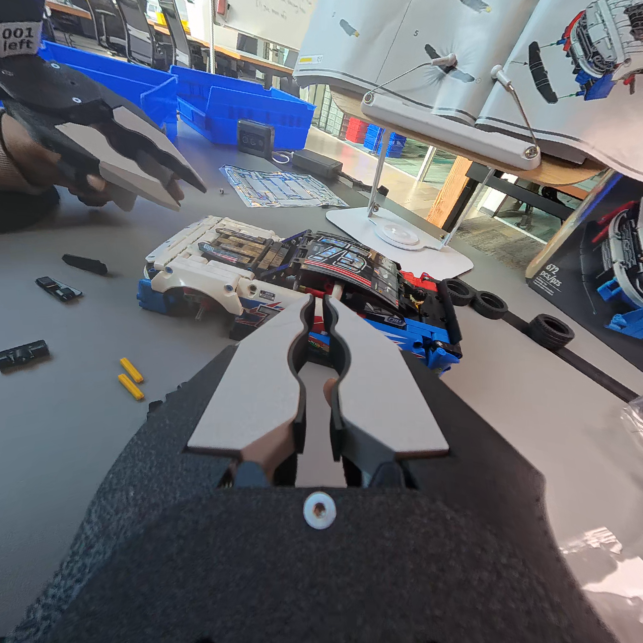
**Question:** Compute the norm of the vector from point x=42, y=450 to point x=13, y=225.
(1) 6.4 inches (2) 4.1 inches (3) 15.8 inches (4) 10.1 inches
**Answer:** (4) 10.1 inches

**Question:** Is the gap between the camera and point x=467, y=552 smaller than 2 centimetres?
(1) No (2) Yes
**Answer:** (1) No

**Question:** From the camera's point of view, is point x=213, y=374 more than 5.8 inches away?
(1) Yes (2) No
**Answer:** (2) No

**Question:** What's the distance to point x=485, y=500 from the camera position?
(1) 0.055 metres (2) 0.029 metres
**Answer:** (1) 0.055 metres

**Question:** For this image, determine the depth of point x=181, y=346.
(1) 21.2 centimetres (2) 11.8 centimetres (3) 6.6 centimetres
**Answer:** (1) 21.2 centimetres

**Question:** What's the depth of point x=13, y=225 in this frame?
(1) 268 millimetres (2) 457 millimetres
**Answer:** (1) 268 millimetres

